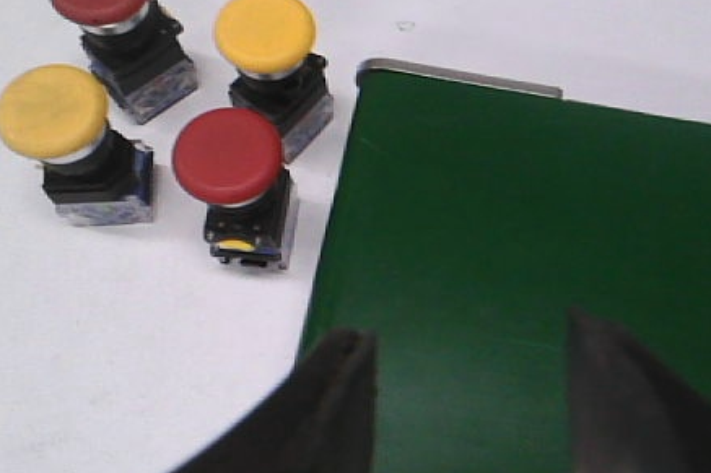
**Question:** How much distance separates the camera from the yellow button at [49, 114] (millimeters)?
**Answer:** 286

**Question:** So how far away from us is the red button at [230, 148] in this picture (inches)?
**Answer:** 11.3

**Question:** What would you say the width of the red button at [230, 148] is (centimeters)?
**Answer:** 3.7

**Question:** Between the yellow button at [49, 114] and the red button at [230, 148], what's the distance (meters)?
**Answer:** 0.064

